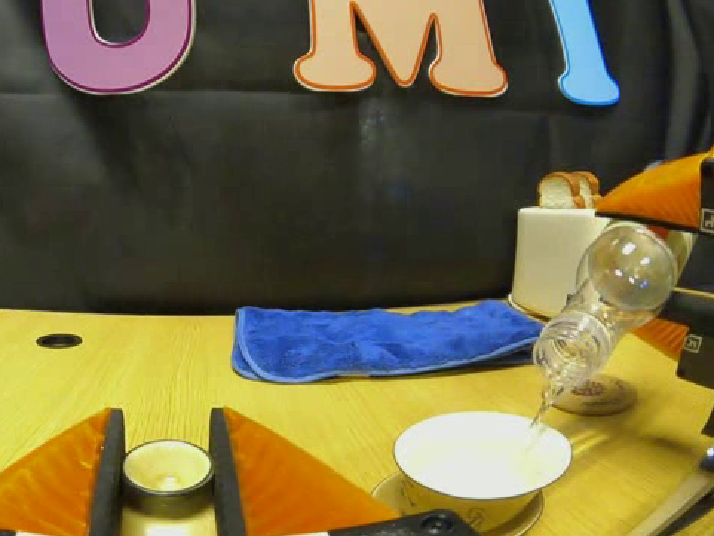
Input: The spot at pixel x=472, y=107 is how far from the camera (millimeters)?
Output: The spot at pixel x=472, y=107 sits about 634 millimeters away.
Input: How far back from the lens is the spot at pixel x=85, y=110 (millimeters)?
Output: Roughly 505 millimeters.
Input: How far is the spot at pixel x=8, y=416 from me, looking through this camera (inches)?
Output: Estimated at 9.7 inches.
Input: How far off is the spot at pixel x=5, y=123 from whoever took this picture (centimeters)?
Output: It's roughly 45.5 centimeters from the lens.
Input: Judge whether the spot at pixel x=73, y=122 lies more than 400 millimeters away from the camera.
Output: Yes.
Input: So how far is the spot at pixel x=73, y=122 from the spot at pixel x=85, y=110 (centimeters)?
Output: 2.4 centimeters or so.
